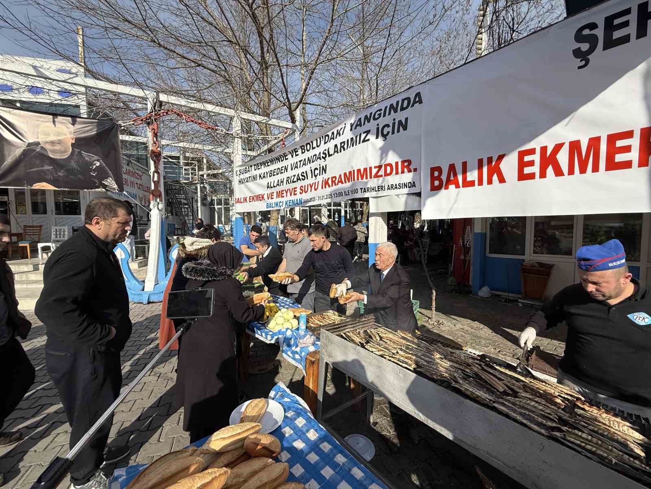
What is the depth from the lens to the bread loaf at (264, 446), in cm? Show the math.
Edges: (243, 445), (281, 445)
Physical size parallel to the image plane: about 19.1 cm
Size in pixels = 281 - 243 = 38 px
Focal length: about 300 px
Distance from the camera = focal length * physical size / size in pixels = 300 * 19.1 / 38 = 150.8 cm
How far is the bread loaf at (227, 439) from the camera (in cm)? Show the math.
Edges: (201, 448), (261, 425)
Physical size parallel to the image plane: about 32.2 cm
Size in pixels = sqrt((261 - 201)^2 + (448 - 425)^2) = 64 px
Distance from the camera = focal length * physical size / size in pixels = 300 * 32.2 / 64 = 150.9 cm
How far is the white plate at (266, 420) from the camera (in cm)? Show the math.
Edges: (234, 409), (282, 421)
Physical size parallel to the image plane: about 30.0 cm
Size in pixels = sqrt((282 - 234)^2 + (421 - 409)^2) = 49 px
Distance from the camera = focal length * physical size / size in pixels = 300 * 30.0 / 49 = 183.7 cm
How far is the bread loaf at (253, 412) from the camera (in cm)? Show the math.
Edges: (240, 422), (266, 399)
Physical size parallel to the image plane: about 21.6 cm
Size in pixels = sqrt((266 - 240)^2 + (422 - 399)^2) = 35 px
Distance from the camera = focal length * physical size / size in pixels = 300 * 21.6 / 35 = 185.1 cm
